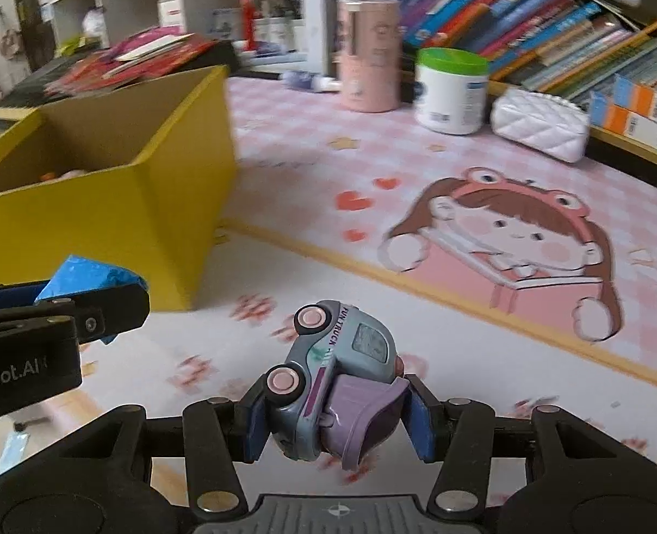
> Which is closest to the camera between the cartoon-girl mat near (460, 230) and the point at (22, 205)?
The point at (22, 205)
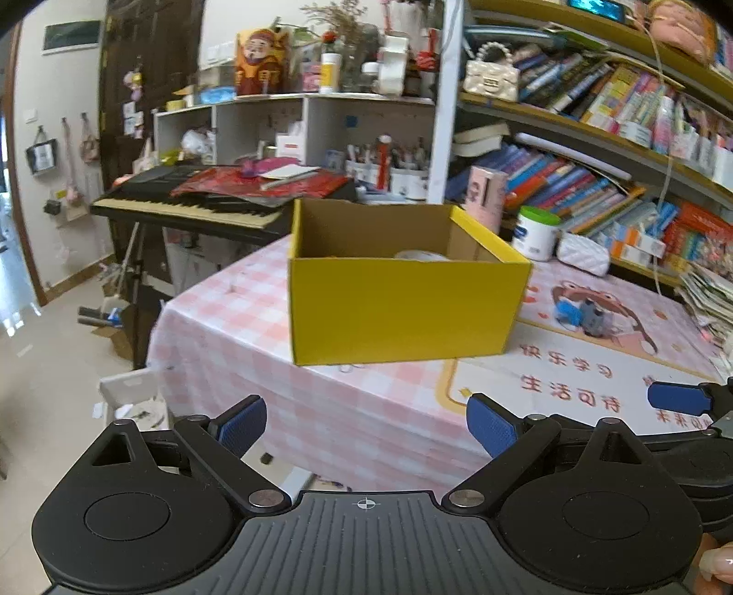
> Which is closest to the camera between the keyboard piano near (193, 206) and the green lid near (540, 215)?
The green lid
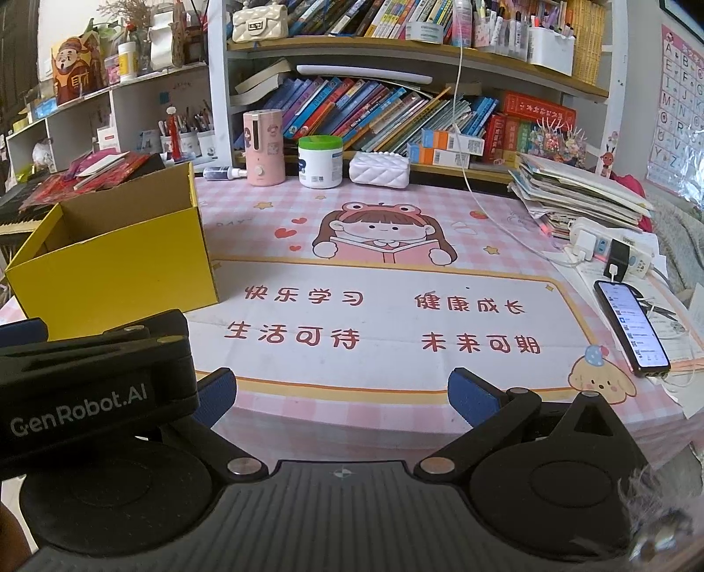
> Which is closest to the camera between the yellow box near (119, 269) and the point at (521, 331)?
The yellow box near (119, 269)
